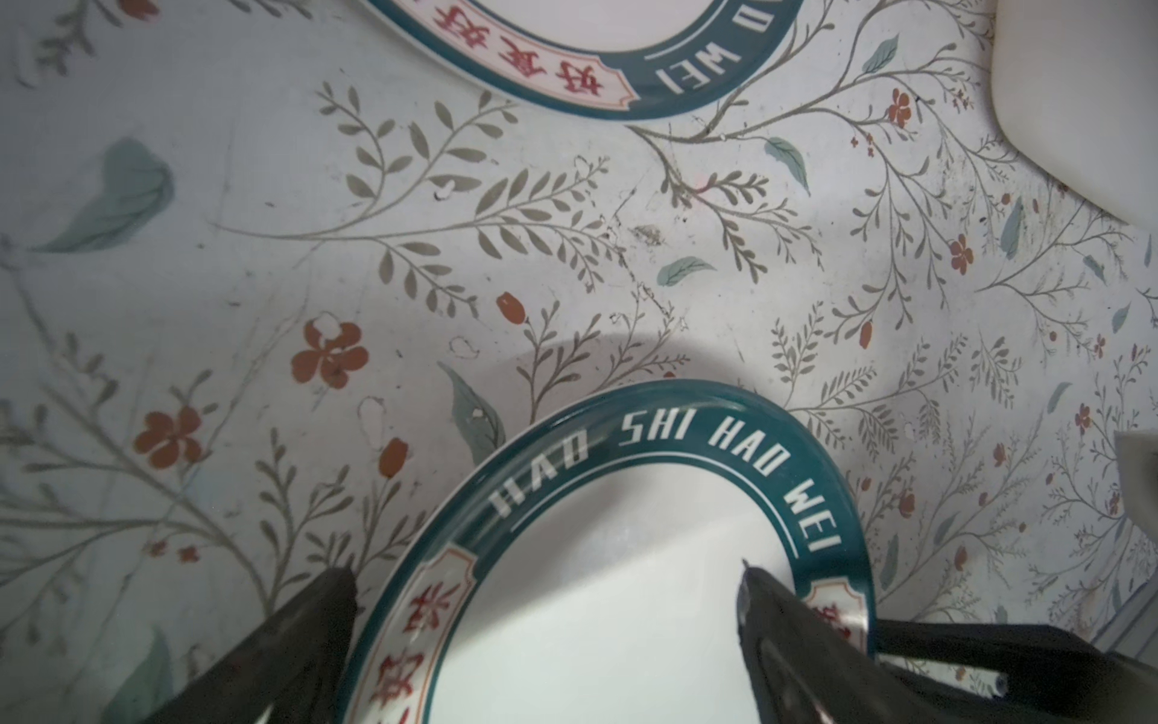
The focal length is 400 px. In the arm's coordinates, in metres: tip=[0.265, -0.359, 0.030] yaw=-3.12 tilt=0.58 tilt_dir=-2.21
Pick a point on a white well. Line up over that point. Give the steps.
White well: at (546, 574)
Spot straight below the gripper: (526, 551)
Offset right in the image ≈ 0.007 m
Offset up in the image ≈ -0.008 m
Image right, in the arm's axes = (cos(yaw), sin(yaw)) = (cos(-3.12), sin(-3.12)) = (-1.000, -0.022)
Image up, in the arm's axes = (-sin(yaw), cos(yaw)) = (0.022, -1.000)
Move = offset right * image right + offset up * image up = 0.007 * (-1.000, -0.022) + (-0.008) * (0.022, -1.000) = (-0.007, 0.008) m
New position = tip + move = (0.265, -0.359) + (-0.007, 0.008) = (0.258, -0.351) m
Length of the move = sqrt((-0.007)^2 + 0.008^2) = 0.011 m
Lined up to begin with (within 0.02 m)? 0.011 < 0.02, so yes
